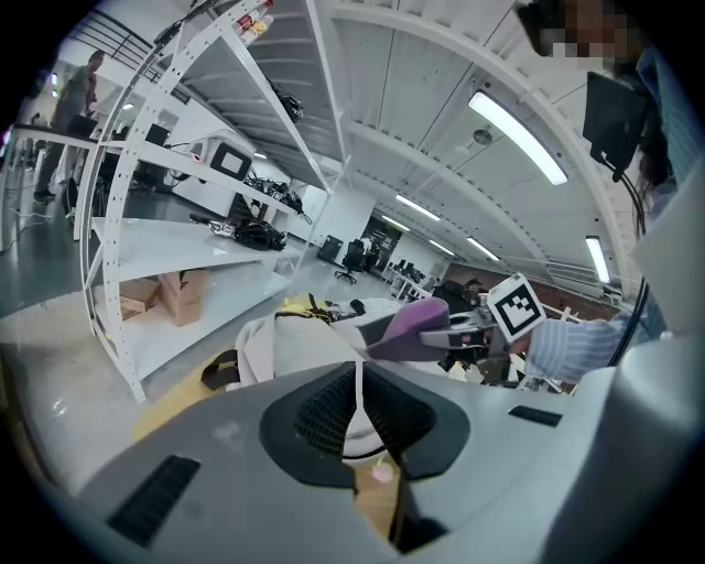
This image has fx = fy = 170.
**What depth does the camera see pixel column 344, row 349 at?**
Approx. 0.276 meters.

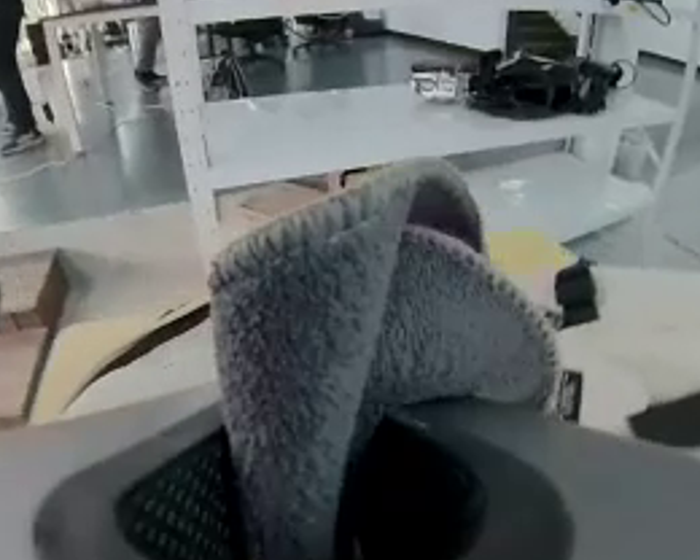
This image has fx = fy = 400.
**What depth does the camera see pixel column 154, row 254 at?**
Approx. 1.566 meters.

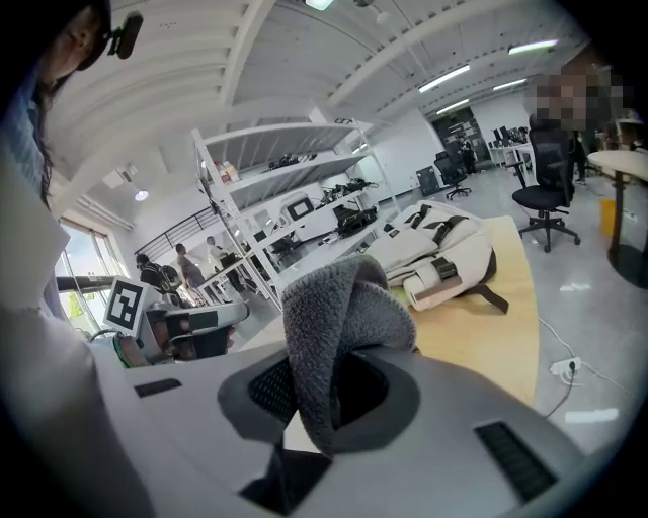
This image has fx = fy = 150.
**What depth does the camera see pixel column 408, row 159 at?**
Approx. 4.118 meters.

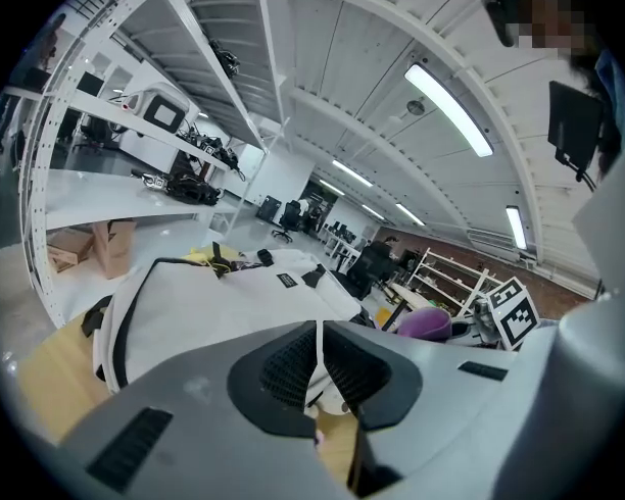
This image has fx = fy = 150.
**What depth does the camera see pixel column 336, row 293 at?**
Approx. 0.363 meters.

